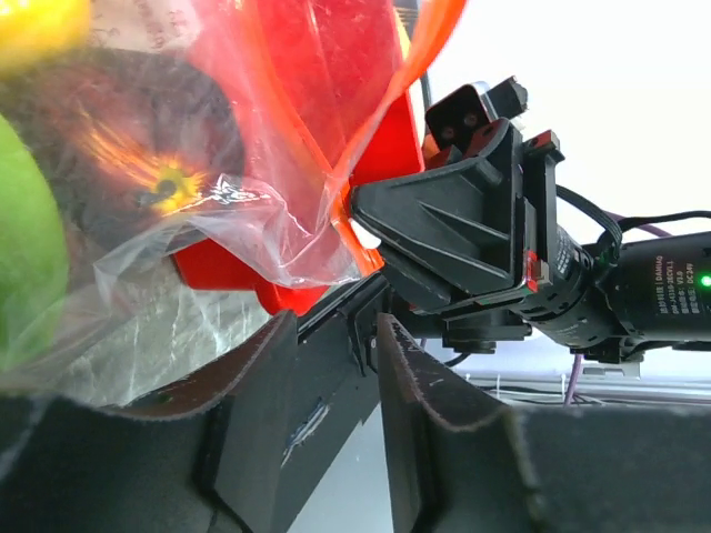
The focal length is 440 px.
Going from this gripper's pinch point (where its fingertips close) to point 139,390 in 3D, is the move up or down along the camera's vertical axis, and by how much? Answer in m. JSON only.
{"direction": "down", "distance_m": 0.045}

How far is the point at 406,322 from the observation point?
49.3 cm

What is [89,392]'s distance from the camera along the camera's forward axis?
0.20 metres

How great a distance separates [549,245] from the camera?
206 mm

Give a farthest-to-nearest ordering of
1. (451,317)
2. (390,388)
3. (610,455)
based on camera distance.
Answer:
(451,317)
(390,388)
(610,455)

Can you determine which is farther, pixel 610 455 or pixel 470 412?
pixel 470 412

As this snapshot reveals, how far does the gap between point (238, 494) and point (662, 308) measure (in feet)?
0.75

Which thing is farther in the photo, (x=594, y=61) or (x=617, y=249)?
(x=594, y=61)

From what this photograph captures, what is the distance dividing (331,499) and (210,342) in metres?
0.21

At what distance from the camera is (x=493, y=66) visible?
26.19 inches

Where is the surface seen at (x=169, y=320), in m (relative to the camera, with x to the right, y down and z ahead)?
(-0.104, 0.029, 0.244)

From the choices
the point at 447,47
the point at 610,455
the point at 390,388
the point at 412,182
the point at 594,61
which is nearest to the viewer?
the point at 610,455

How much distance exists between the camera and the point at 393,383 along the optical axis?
10.0 cm

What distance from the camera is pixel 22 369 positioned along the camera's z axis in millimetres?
176

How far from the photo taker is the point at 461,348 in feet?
1.49

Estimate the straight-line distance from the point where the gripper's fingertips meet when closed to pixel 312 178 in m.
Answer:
0.06

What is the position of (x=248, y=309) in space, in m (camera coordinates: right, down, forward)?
(-0.074, 0.028, 0.305)

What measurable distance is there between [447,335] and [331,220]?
1.077 ft

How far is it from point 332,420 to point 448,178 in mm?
264

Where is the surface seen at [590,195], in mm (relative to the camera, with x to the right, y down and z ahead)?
(365, -113, 666)

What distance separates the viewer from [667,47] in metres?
0.58

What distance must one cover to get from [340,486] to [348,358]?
11.7cm

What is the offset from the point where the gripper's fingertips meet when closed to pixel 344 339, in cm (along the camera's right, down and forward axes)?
(-0.3, 5.0, 27.5)

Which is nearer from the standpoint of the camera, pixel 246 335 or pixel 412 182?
pixel 412 182

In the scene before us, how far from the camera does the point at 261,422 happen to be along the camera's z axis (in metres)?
0.10

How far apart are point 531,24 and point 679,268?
556mm

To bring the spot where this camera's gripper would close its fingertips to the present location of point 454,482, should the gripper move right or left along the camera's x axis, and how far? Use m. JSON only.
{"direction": "right", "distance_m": 0.018}
